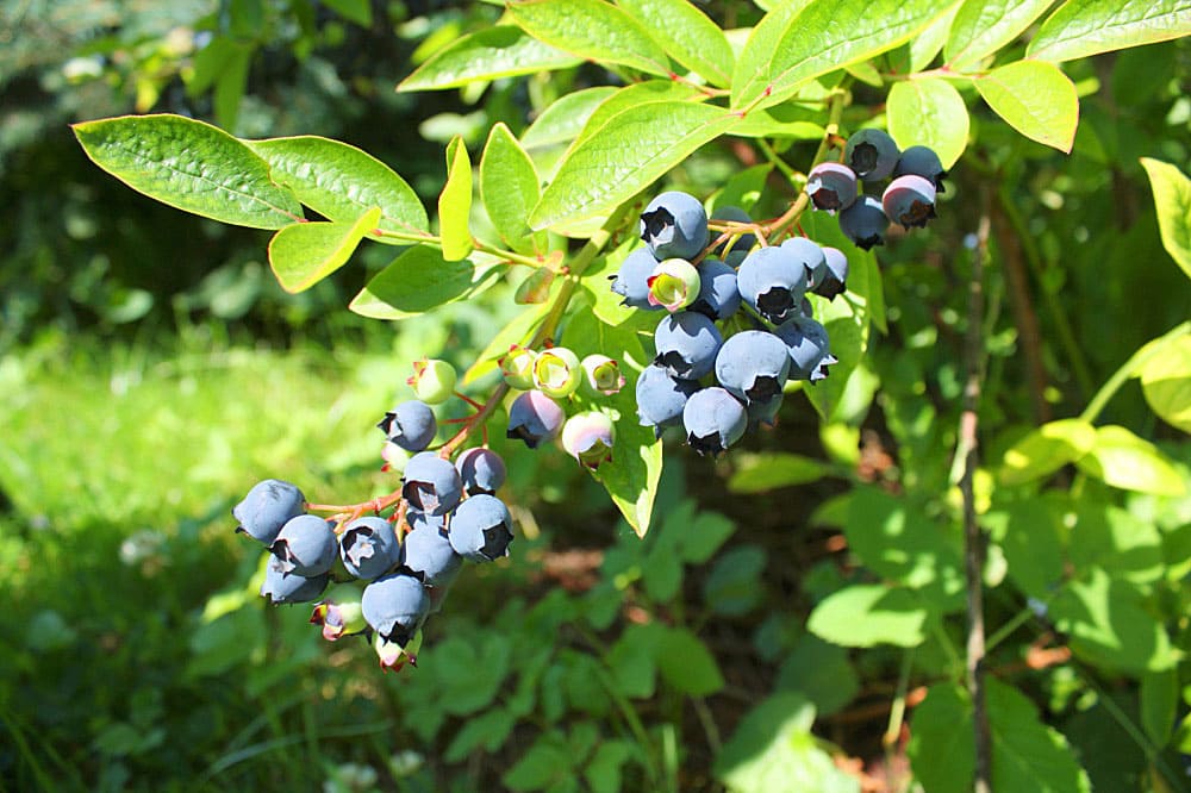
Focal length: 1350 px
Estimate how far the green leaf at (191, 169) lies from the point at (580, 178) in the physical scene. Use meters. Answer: 0.080m
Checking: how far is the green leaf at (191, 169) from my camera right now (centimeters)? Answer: 27.7cm
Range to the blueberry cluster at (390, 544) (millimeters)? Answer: 278mm
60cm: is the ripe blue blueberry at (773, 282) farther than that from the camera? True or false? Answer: False
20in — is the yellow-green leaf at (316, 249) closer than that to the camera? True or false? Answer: True
